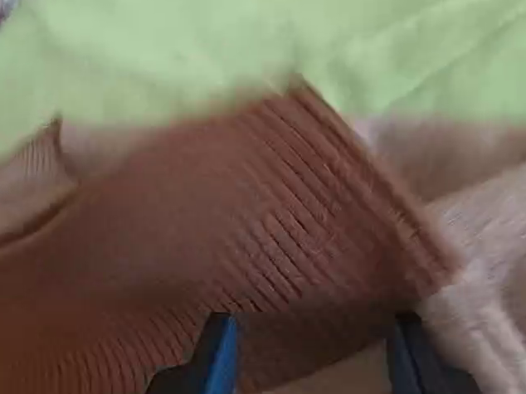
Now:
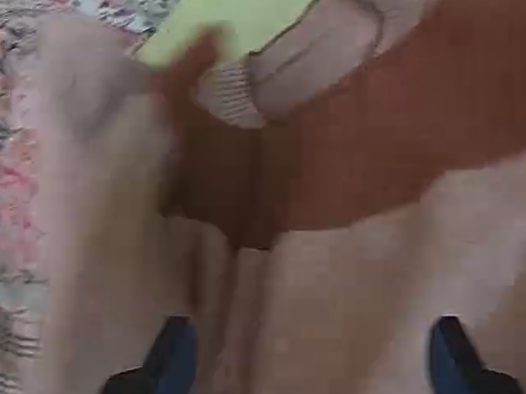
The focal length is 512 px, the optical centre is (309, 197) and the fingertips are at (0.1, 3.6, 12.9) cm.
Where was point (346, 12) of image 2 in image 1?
[48, 169]
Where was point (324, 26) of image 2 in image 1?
[24, 174]
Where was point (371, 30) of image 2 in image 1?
[65, 198]
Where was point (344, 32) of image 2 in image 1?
[40, 190]
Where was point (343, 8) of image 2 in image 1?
[46, 164]
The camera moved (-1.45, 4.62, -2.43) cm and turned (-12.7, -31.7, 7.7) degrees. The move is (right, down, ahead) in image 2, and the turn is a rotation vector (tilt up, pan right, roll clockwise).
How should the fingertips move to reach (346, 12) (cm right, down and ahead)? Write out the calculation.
In image 1: (48, 169)
Lens distortion: too large to triangulate
Depth ≈ 23.9 cm
Right of the camera ≈ 1.8 cm
Down from the camera ≈ -9.1 cm
Offset = (right, down, depth) - fingertips = (1.8, -9.1, 23.9) - (0.1, 3.6, 12.9) = (1.7, -12.7, 11.0) cm
Between the fingers? no
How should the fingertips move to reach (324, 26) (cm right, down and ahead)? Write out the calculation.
In image 1: (24, 174)
Lens distortion: too large to triangulate
Depth ≈ 24.3 cm
Right of the camera ≈ 0.7 cm
Down from the camera ≈ -8.4 cm
Offset = (right, down, depth) - fingertips = (0.7, -8.4, 24.3) - (0.1, 3.6, 12.9) = (0.6, -12.0, 11.4) cm
Between the fingers? no
